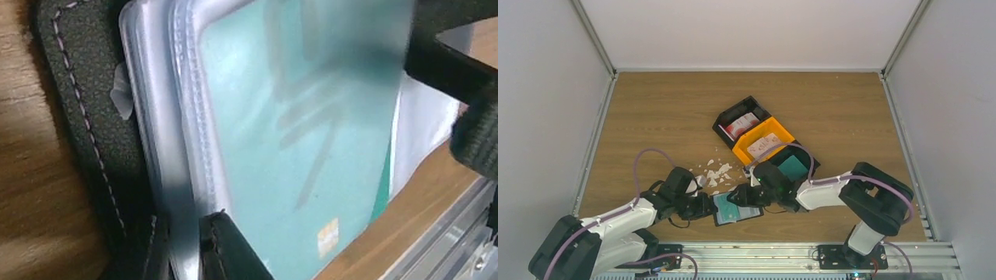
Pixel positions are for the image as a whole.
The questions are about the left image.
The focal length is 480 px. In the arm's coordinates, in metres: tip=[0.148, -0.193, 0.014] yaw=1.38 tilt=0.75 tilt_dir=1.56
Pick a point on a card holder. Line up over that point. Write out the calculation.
Card holder: at (79, 56)
Spot straight below the gripper: (183, 243)
Gap right in the image: about -0.016 m
Gap up in the image: about 0.042 m
Image right, in the arm's axes = (cos(yaw), sin(yaw)) = (cos(1.38), sin(1.38)) = (0.190, 0.982)
Image up, in the arm's axes = (-sin(yaw), cos(yaw)) = (-0.982, 0.190)
Move = gap right * image right + gap up * image up = -0.016 * (0.190, 0.982) + 0.042 * (-0.982, 0.190) = (-0.044, -0.008) m
Target = tip + move = (0.148, -0.193) + (-0.044, -0.008) = (0.104, -0.201) m
Distance to move = sqrt((-0.044)^2 + (-0.008)^2) = 0.045 m
Lined up already (within 0.02 m)? 0.045 >= 0.02, so no
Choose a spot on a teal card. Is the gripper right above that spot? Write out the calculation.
Teal card: at (303, 142)
Spot straight below the gripper: (183, 243)
Gap right in the image: about 0.032 m
Gap up in the image: about 0.013 m
Image right, in the arm's axes = (cos(yaw), sin(yaw)) = (cos(1.38), sin(1.38)) = (0.190, 0.982)
Image up, in the arm's axes = (-sin(yaw), cos(yaw)) = (-0.982, 0.190)
Move = gap right * image right + gap up * image up = 0.032 * (0.190, 0.982) + 0.013 * (-0.982, 0.190) = (-0.007, 0.034) m
Target = tip + move = (0.148, -0.193) + (-0.007, 0.034) = (0.141, -0.159) m
Distance to move = sqrt((-0.007)^2 + 0.034^2) = 0.035 m
Lined up (within 0.02 m)? 0.035 >= 0.02, so no
